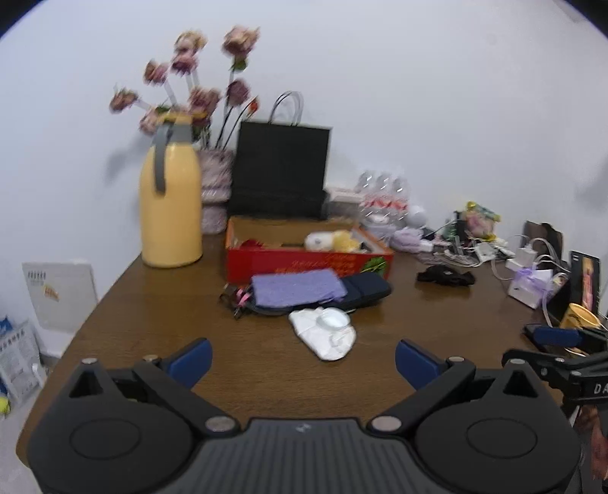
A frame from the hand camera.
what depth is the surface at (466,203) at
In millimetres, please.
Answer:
Depth: 956 millimetres.
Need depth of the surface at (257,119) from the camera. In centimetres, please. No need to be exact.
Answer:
Its depth is about 74 centimetres.
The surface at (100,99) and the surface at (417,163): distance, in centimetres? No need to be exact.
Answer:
110 centimetres or so.
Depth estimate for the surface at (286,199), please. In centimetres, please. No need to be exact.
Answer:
Around 75 centimetres.
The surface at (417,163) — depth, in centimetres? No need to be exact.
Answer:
It's roughly 87 centimetres from the lens.
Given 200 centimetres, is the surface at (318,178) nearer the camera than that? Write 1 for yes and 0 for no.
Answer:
1
